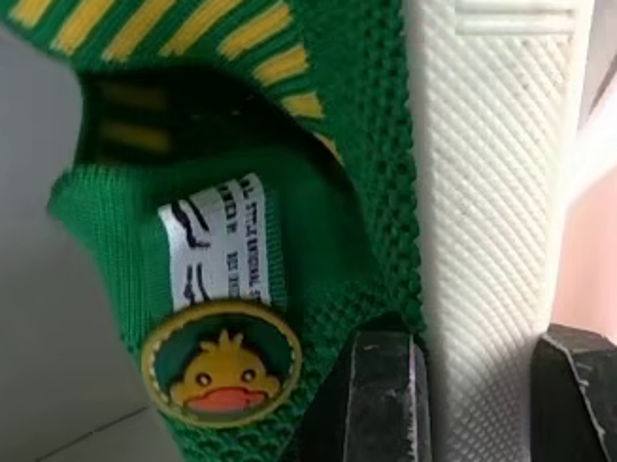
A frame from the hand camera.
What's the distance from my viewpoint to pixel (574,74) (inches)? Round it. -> The camera is 3 inches from pixel (574,74).
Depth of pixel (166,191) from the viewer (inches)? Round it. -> 5 inches or so.
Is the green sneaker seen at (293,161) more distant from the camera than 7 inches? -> No
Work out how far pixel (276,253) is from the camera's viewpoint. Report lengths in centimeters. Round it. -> Around 12 centimeters.
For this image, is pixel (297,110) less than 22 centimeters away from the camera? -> Yes
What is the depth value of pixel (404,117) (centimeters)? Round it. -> Somewhere near 8 centimeters.
